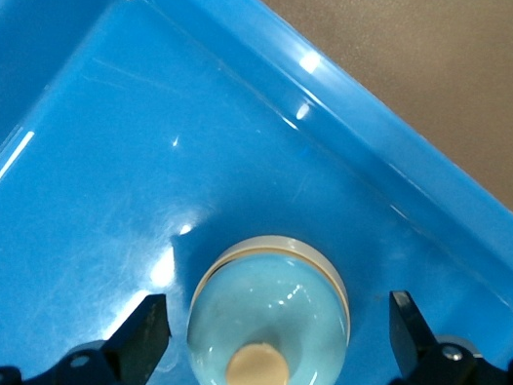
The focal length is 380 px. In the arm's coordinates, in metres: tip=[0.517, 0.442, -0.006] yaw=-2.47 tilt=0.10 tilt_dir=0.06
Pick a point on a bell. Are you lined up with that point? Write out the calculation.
Bell: at (283, 288)
Where the gripper would land: (278, 299)
Offset right in the image: about 0.007 m
Offset up in the image: about 0.018 m
Image right, in the arm's axes = (cos(yaw), sin(yaw)) = (cos(-2.47), sin(-2.47)) = (-0.783, -0.622)
Image up, in the arm's axes = (-sin(yaw), cos(yaw)) = (0.622, -0.783)
Move = offset right * image right + offset up * image up = 0.007 * (-0.783, -0.622) + 0.018 * (0.622, -0.783) = (0.006, -0.018) m
Goal = tip + move = (0.517, 0.442) + (0.006, -0.018) = (0.523, 0.424) m
Distance to move = sqrt(0.006^2 + (-0.018)^2) = 0.019 m
Lined up (within 0.02 m)? 0.019 < 0.02, so yes
